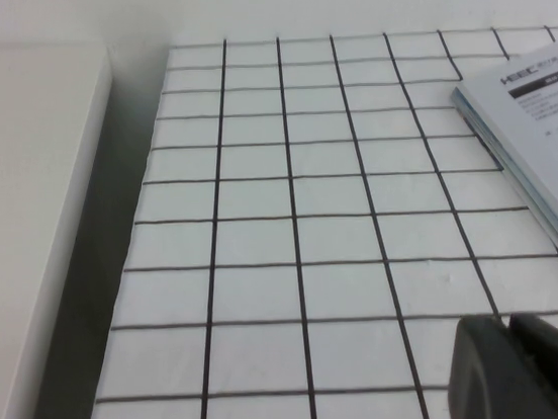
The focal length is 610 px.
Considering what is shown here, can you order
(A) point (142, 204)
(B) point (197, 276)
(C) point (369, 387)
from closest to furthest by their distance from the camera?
(C) point (369, 387)
(B) point (197, 276)
(A) point (142, 204)

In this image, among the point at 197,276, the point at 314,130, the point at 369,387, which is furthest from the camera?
the point at 314,130

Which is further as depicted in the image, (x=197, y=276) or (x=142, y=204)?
(x=142, y=204)

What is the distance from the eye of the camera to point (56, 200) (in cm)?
40.8

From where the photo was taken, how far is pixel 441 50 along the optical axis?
1.864ft

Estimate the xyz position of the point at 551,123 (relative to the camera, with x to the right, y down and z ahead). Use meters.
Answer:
(0.194, -0.061, 0.444)

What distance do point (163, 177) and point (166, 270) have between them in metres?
0.093

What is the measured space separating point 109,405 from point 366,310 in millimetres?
138

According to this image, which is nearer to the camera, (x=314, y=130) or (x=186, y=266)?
(x=186, y=266)

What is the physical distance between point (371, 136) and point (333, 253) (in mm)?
132

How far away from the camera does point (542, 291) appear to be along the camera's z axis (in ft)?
1.104

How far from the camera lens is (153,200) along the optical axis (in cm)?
40.2

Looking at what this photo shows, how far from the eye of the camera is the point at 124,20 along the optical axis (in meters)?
0.579

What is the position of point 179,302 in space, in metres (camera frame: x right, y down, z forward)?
(-0.055, 0.051, 0.333)

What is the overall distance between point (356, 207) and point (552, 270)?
0.385ft

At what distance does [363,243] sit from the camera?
0.368 meters

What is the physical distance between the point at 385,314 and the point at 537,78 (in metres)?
0.260

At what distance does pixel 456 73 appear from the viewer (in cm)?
53.3

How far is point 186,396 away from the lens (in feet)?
0.944

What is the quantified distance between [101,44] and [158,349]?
384 millimetres

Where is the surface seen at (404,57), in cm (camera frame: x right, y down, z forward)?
(11.4, -13.8, 55.9)

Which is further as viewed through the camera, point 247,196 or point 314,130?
point 314,130

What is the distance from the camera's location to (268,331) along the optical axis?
31.6 centimetres
